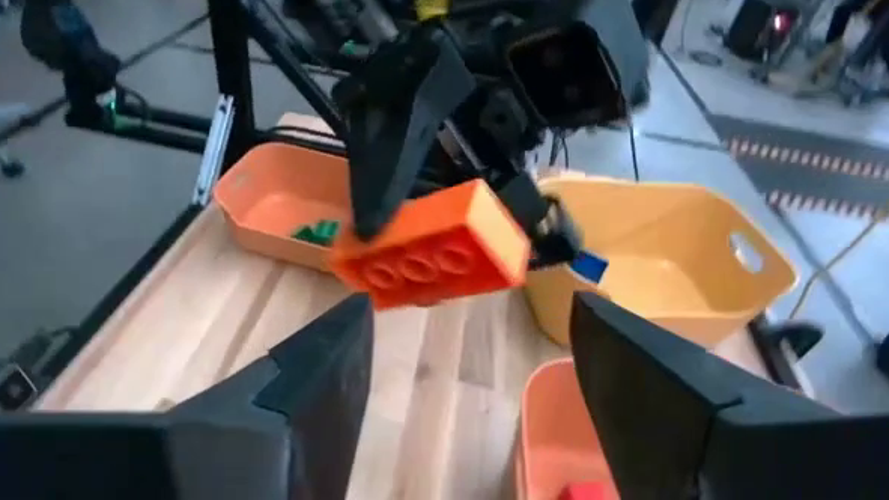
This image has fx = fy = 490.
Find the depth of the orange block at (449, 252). ~0.148 meters
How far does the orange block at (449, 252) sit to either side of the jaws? Left by 0.002 meters
